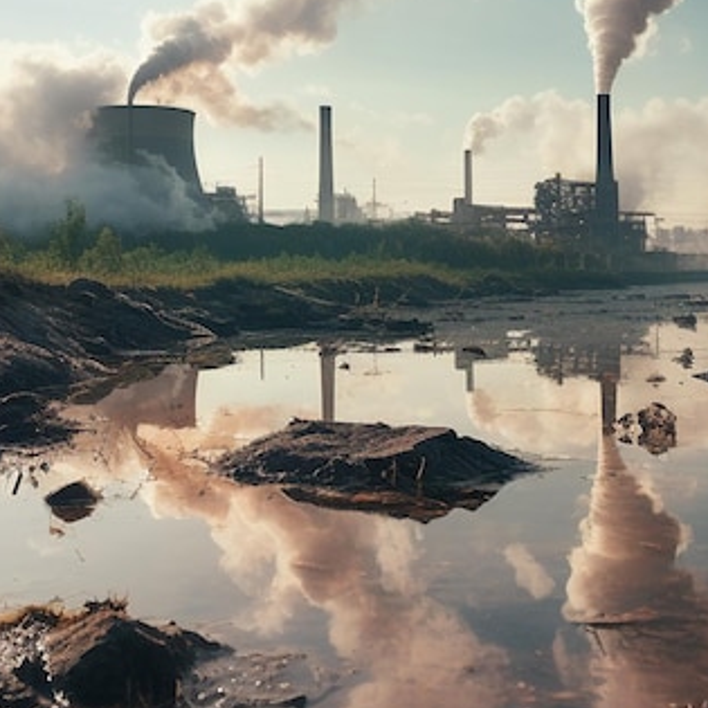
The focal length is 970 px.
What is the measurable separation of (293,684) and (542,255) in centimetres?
6212

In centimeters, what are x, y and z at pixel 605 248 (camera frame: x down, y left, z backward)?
(-738, -1760, -6658)

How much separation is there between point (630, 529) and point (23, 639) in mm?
4576

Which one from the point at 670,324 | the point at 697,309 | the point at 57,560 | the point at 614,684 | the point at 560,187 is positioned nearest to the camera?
the point at 614,684

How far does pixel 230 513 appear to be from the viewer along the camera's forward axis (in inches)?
342

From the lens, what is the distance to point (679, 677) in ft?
16.9

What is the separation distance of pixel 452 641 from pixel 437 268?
48914mm

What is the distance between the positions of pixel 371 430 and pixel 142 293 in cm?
1970

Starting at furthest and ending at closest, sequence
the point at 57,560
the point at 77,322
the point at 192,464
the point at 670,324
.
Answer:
the point at 670,324 → the point at 77,322 → the point at 192,464 → the point at 57,560

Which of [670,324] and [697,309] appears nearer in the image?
[670,324]

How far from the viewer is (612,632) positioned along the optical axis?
5.77 meters

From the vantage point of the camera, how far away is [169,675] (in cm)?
522

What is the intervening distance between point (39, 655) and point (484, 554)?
320cm

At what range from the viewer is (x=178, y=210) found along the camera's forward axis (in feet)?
164

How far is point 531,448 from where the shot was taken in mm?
11370

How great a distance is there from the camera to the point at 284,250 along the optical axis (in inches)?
2128

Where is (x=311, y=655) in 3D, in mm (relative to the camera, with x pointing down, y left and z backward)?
(1631, 227, -5614)

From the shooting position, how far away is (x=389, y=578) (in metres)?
6.83

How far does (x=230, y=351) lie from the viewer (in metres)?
24.0

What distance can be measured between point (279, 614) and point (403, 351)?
17.4 m

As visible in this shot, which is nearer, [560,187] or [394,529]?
[394,529]

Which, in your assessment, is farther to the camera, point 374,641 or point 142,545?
point 142,545

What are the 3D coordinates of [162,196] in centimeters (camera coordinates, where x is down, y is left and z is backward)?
(-809, 977, -4933)
